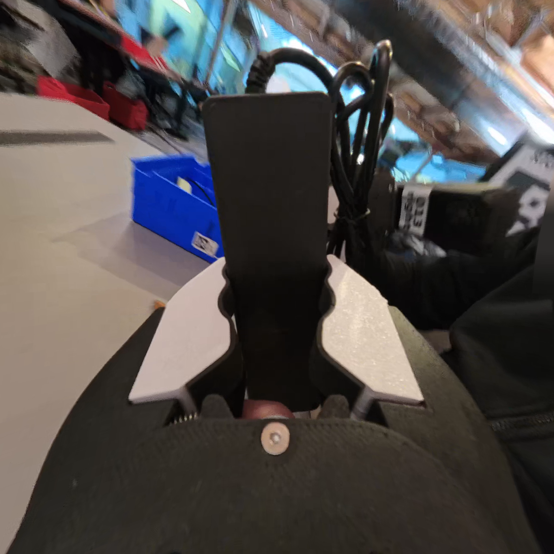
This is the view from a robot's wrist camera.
Operator: Quick one: point <452, 36> or point <524, 320>, which is farther out from the camera?
[A] point <452, 36>
[B] point <524, 320>
Robot: [A]
Operator: Could you figure out which of point <356, 34> and point <185, 146> is farther away?
[A] point <356, 34>
[B] point <185, 146>
Robot: [A]
Operator: Point <507, 106> — depth?
[A] 175 cm
[B] 335 cm
Robot: [B]
Operator: Check which of point <449, 5> and point <344, 530> is farther from the camera.
[A] point <449, 5>
[B] point <344, 530>
Robot: [A]
